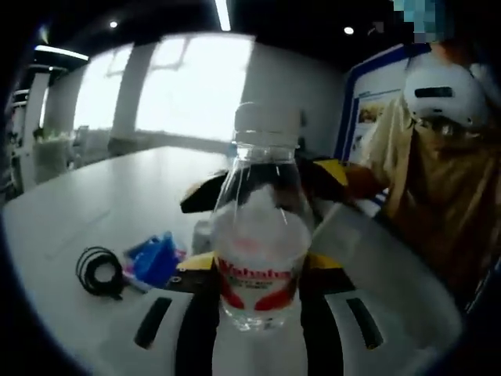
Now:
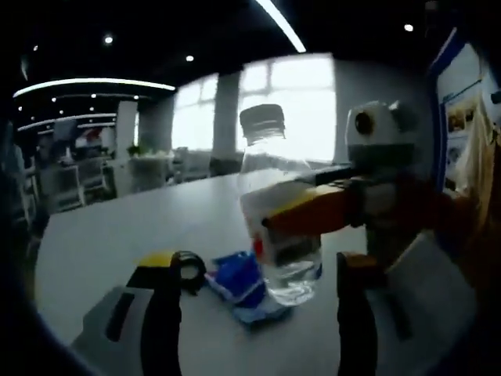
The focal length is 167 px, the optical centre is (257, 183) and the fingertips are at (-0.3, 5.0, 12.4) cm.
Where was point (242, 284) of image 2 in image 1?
[163, 276]
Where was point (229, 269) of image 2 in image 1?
[146, 261]
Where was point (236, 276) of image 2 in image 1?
[153, 267]
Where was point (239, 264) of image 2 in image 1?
[155, 253]
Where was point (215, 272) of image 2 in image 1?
[131, 267]
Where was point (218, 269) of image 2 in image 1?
[132, 263]
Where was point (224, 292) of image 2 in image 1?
[149, 289]
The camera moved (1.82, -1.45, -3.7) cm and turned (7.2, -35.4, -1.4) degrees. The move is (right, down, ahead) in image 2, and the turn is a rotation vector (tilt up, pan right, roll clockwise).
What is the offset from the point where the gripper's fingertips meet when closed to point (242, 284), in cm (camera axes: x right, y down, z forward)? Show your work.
In image 1: (163, 276)
Lens distortion: too large to triangulate
Depth ≈ 29.4 cm
Right of the camera ≈ -3.0 cm
Down from the camera ≈ 20.5 cm
Offset = (right, down, depth) - fingertips = (-3.0, 20.5, 29.4) - (-0.3, 5.0, 12.4) = (-2.7, 15.5, 17.0) cm
Between the fingers? no
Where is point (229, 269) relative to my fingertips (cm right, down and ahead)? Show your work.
In image 1: (146, 261)
Lens distortion: too large to triangulate
Depth ≈ 30.9 cm
Right of the camera ≈ -5.6 cm
Down from the camera ≈ 17.8 cm
Offset = (right, down, depth) - fingertips = (-5.6, 17.8, 30.9) - (-0.3, 5.0, 12.4) = (-5.3, 12.8, 18.5) cm
Between the fingers? no
